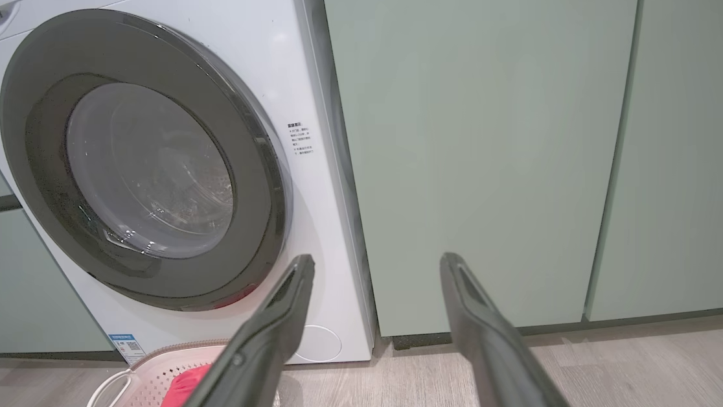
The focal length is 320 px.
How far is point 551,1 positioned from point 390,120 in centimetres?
26.4

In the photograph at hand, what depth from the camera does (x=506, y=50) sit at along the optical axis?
457 millimetres

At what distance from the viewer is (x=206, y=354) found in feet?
2.116

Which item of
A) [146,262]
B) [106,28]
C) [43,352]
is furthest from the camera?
[43,352]

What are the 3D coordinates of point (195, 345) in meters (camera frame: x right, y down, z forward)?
(-0.349, 0.296, 0.645)

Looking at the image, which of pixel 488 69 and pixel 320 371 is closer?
pixel 488 69

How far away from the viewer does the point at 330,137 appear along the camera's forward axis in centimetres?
52.1

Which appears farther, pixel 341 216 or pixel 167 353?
pixel 167 353

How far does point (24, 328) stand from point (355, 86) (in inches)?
40.31

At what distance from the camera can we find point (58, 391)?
0.791 m

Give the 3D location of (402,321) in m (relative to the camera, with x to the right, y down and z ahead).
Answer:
(0.087, 0.251, 0.647)

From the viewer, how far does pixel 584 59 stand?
0.451 metres

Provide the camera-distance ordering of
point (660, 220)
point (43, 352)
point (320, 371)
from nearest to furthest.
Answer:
point (660, 220) → point (320, 371) → point (43, 352)

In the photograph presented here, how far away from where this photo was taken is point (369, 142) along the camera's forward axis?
519mm

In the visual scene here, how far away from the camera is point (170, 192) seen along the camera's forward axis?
2.023 feet

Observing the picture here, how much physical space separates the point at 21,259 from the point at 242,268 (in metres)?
0.557

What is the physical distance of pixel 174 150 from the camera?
56.8cm

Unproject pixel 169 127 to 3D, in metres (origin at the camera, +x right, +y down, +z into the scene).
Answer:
(-0.310, -0.122, 0.537)

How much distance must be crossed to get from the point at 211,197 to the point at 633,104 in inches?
28.23

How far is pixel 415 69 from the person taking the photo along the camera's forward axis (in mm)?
476

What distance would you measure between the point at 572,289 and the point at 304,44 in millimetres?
642

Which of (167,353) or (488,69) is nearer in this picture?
(488,69)

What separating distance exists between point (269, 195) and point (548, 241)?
1.622 ft
